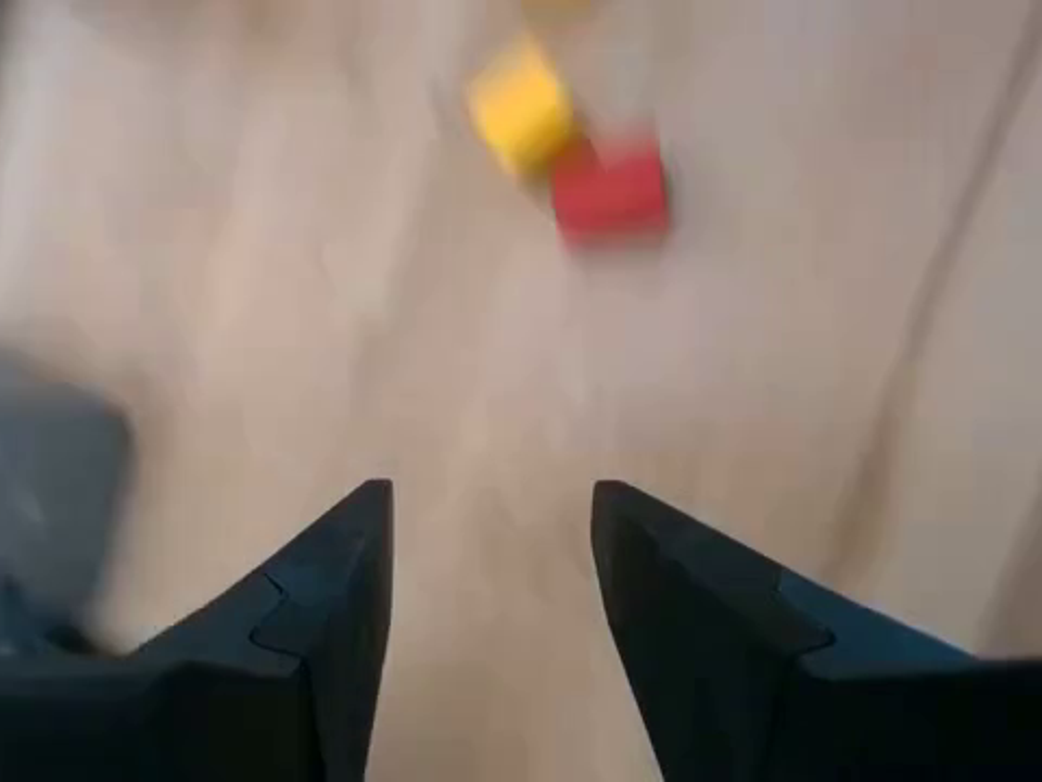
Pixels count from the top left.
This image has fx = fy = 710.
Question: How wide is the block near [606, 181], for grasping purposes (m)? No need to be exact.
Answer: Just about 0.04 meters.

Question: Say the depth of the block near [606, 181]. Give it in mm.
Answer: 246 millimeters from the camera.

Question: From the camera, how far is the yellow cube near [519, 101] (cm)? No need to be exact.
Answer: Depth: 25 centimeters.

